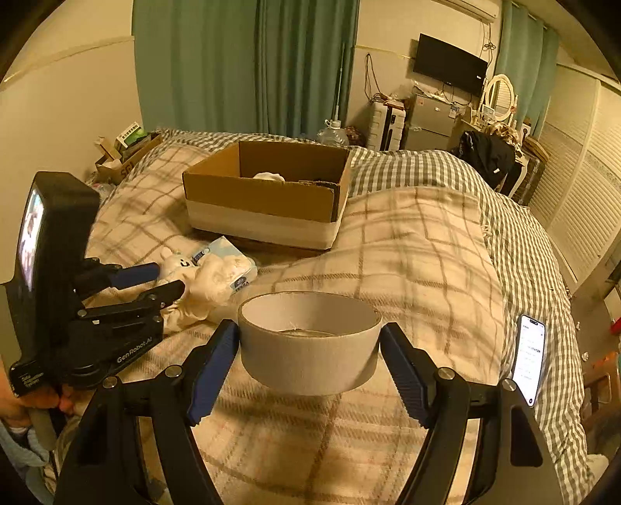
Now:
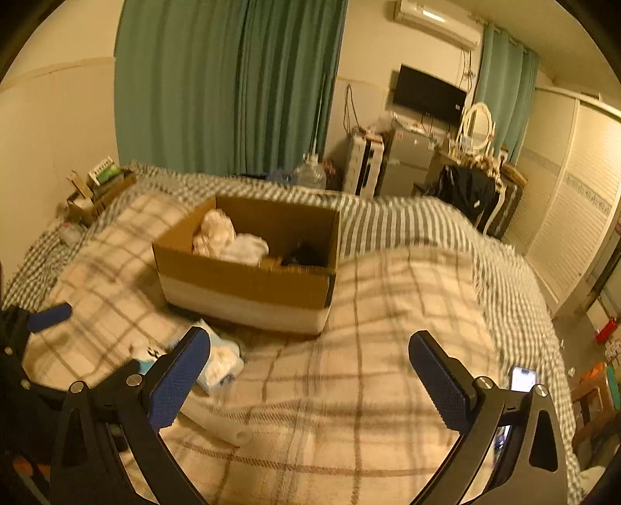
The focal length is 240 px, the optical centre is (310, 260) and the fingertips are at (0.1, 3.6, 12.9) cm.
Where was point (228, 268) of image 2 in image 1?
[246, 185]
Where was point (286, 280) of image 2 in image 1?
[296, 192]
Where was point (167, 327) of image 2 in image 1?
[191, 245]
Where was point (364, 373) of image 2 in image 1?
[364, 274]
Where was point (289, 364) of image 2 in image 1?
[297, 270]
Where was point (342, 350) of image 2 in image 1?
[345, 256]
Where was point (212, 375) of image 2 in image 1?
[228, 276]
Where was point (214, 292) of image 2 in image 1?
[234, 210]
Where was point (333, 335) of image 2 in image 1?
[340, 249]
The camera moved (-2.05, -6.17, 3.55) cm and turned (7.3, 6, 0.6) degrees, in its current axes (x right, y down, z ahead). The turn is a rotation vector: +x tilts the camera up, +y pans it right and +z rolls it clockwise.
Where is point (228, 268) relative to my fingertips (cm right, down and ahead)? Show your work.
Same point in image 1: (246, 185)
Lens distortion: too large to triangulate
Depth by eye: about 23.1 cm
Right of the camera: about -8.2 cm
Down from the camera: about 0.8 cm
Offset = (right, down, depth) - fingertips = (-8.2, 0.8, 23.1) - (0.1, 3.6, 12.9) = (-8.3, -2.8, 10.2) cm
Would the fingertips close on that exact spot? no
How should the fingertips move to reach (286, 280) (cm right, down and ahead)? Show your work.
Same point in image 1: (296, 192)
Lens distortion: small
Without the rotation = (296, 192) rotated by (-7.3, -6, -0.6) degrees = (271, 224)
Parallax in y = 224 - 280 = -56 px
Pixels from centre = 224 - 260 = -36 px
Depth = (focal length * move down - pixels from centre * move ahead) / parallax = (240 * (-6.17) - (-36) * 3.55) / (-56) = (-1480.8 - (-127.8)) / (-56) = -1353 / (-56) = 24.2 cm
Right of the camera = (x - centre x) * depth / focal length = (286 - 310) * 24.2 / 240 = -2.4 cm
Down from the camera = (y - centre y) * depth / focal length = (280 - 260) * 24.2 / 240 = 2.0 cm
Offset = (right, down, depth) - fingertips = (-2.4, 2.0, 24.2) - (0.1, 3.6, 12.9) = (-2.5, -1.6, 11.3) cm
Would the fingertips close on that exact spot? no
